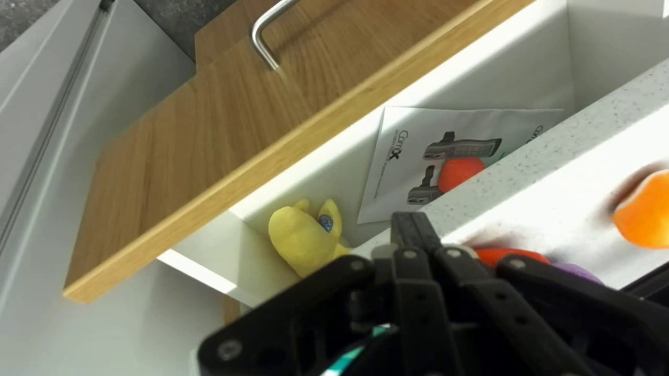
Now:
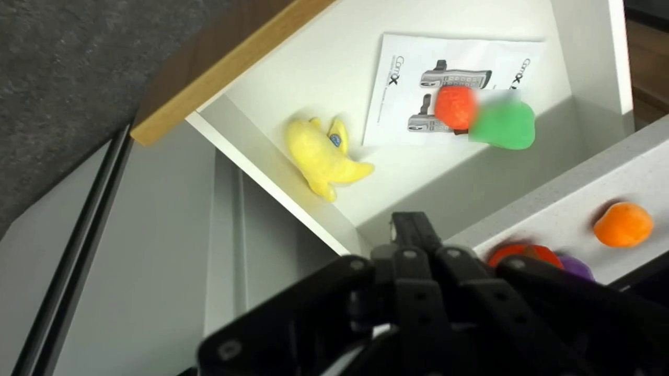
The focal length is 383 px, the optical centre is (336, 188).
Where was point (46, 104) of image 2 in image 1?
out of view
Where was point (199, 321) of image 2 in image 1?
out of view
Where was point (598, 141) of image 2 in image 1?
[603, 80]
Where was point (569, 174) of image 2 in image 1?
[580, 118]
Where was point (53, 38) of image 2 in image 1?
out of view
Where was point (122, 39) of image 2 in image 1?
out of view
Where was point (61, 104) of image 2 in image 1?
out of view
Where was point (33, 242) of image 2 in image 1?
out of view
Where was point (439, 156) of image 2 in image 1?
hidden
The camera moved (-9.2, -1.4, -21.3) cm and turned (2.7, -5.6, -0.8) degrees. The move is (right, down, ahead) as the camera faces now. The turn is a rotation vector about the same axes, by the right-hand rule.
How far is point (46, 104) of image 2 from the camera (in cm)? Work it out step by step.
Same point in image 1: out of view, so can't triangulate
Estimated depth ~ 110.7 cm
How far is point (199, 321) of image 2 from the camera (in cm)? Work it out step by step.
Same point in image 1: out of view, so can't triangulate
Estimated depth ~ 40.5 cm
